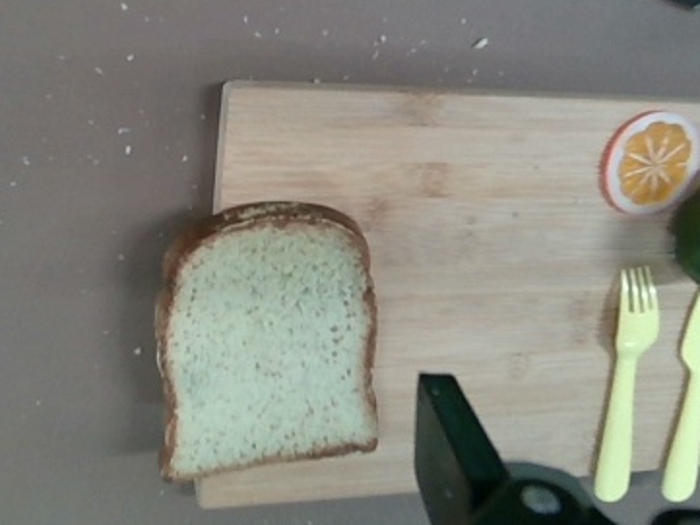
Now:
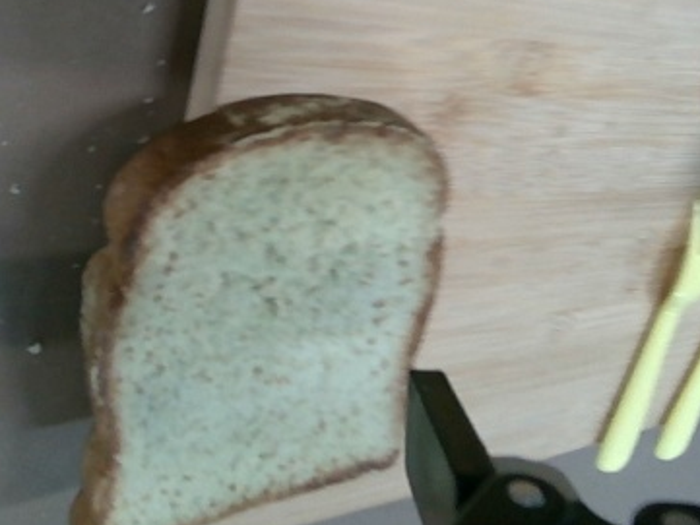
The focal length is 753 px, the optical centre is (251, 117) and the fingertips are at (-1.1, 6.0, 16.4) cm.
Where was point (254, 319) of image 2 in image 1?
[250, 332]
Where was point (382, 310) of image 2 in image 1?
[338, 334]
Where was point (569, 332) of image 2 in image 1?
[528, 370]
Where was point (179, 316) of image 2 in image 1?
[202, 326]
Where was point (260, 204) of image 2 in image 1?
[242, 263]
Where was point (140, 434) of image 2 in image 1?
[188, 398]
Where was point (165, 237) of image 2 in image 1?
[188, 280]
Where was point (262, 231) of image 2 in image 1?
[246, 279]
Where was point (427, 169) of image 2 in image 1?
[349, 244]
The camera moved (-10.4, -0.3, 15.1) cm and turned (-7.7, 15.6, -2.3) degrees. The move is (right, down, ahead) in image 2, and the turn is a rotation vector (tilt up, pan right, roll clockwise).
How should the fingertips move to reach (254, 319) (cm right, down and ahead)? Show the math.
In image 1: (250, 332)
Lens distortion: small
With the camera's turn undone = (250, 332) rotated by (7.7, -15.6, 2.3) degrees = (36, 227)
Parallax in x = 36 - 254 = -218 px
Pixels from centre = 36 - 251 = -215 px
Depth = (focal length · move right - pixels from centre · move ahead) / parallax = (753 · (-10.4) - (-215) · 15.1) / (-218) = (-7831.2 - (-3246.5)) / (-218) = -4584.7 / (-218) = 21.0 cm
Right of the camera = (x - centre x) · depth / focal length = (254 - 251) · 21.0 / 753 = 0.1 cm
Down from the camera = (y - centre y) · depth / focal length = (319 - 117) · 21.0 / 753 = 5.6 cm
Offset = (right, down, depth) - fingertips = (0.1, 5.6, 21.0) - (-1.1, 6.0, 16.4) = (1.2, -0.4, 4.6) cm
Would the fingertips close on that exact spot? no
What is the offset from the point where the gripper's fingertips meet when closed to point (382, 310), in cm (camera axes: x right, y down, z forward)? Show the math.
In image 1: (338, 334)
Lens distortion: small
With the camera's turn undone = (338, 334) rotated by (7.7, -15.6, 2.3) degrees = (125, 228)
Parallax in x = 125 - 382 = -257 px
Pixels from centre = 125 - 251 = -126 px
Depth = (focal length · move right - pixels from centre · move ahead) / parallax = (753 · (-10.4) - (-126) · 15.1) / (-257) = (-7831.2 - (-1902.6)) / (-257) = -5928.6 / (-257) = 23.1 cm
Right of the camera = (x - centre x) · depth / focal length = (382 - 251) · 23.1 / 753 = 4.0 cm
Down from the camera = (y - centre y) · depth / focal length = (310 - 117) · 23.1 / 753 = 5.9 cm
Offset = (right, down, depth) - fingertips = (4.0, 5.9, 23.1) - (-1.1, 6.0, 16.4) = (5.1, -0.1, 6.7) cm
Would the fingertips close on that exact spot? no
